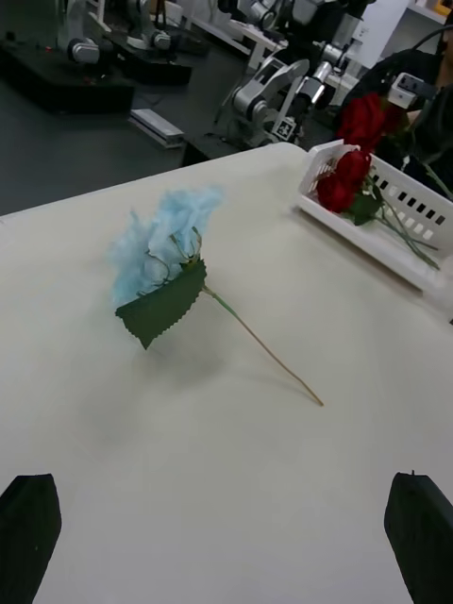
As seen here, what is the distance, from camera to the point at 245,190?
0.749 meters

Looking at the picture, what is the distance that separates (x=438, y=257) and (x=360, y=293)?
0.323 meters

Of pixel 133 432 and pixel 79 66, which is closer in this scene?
pixel 133 432

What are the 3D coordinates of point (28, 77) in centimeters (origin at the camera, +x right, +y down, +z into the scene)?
(-118.4, -136.1, 221.5)

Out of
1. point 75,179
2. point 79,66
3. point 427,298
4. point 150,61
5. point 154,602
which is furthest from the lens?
point 150,61

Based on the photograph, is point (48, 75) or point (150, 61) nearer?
point (48, 75)

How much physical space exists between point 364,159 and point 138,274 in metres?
0.595

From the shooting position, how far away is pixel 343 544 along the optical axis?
0.318 m

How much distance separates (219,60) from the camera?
499.8 centimetres

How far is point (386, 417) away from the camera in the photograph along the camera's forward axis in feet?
1.448

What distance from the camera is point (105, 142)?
2280 millimetres

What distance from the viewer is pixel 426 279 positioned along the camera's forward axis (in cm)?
65.8

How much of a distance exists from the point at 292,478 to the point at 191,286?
0.203 meters

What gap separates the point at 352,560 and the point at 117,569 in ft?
0.639

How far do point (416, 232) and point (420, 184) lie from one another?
0.108 metres

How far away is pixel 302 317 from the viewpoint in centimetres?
52.0

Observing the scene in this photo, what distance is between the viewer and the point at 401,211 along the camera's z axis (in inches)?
34.01

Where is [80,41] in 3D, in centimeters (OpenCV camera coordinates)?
(-92.0, -166.9, 234.2)

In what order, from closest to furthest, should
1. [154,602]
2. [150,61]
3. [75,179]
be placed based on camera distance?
[154,602] < [75,179] < [150,61]

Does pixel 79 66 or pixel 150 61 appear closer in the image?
pixel 79 66

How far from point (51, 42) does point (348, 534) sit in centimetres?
333.2

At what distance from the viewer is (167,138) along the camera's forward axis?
2.466m

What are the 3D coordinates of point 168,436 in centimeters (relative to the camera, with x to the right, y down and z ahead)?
(-5.0, 12.1, 33.2)
